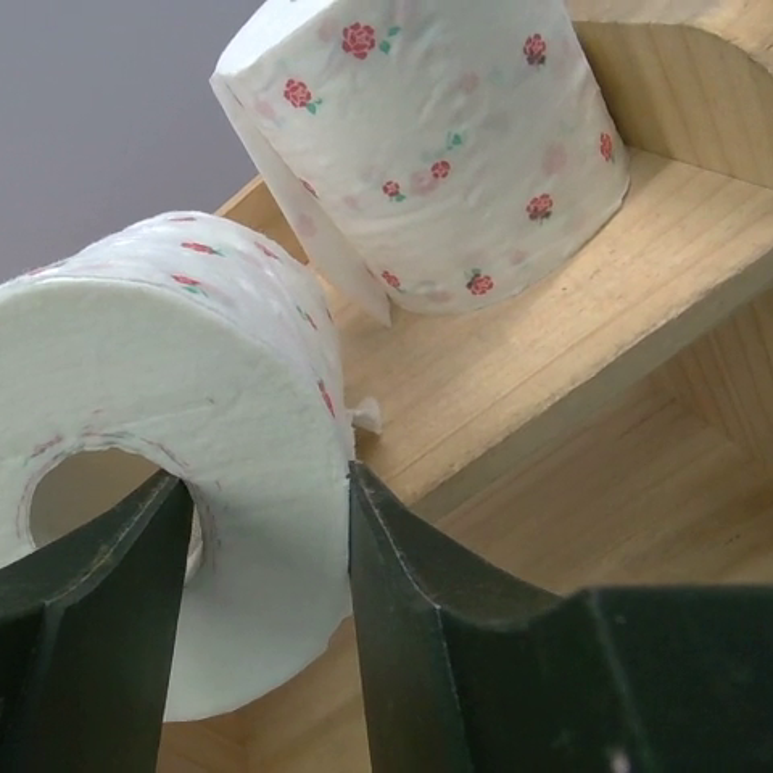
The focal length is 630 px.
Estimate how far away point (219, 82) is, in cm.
21.4
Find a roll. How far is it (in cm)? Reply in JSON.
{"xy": [435, 145], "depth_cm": 19.2}
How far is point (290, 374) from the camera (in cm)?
12.3
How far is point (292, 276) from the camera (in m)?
0.190
